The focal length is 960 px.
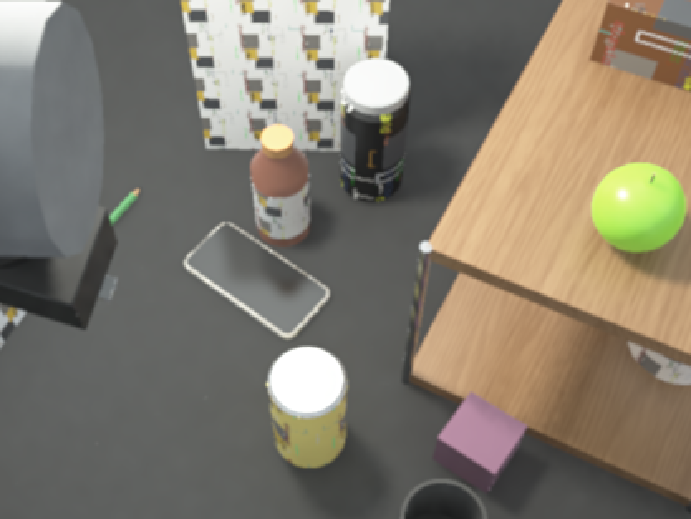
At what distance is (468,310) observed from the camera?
37.58 inches

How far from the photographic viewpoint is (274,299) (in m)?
0.968

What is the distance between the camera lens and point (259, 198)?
0.956m

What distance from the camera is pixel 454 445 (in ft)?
2.753

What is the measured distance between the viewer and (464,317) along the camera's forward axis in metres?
0.950

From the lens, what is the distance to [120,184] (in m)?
1.056

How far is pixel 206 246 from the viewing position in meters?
1.002

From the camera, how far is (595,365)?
923 mm

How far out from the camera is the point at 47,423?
897 millimetres
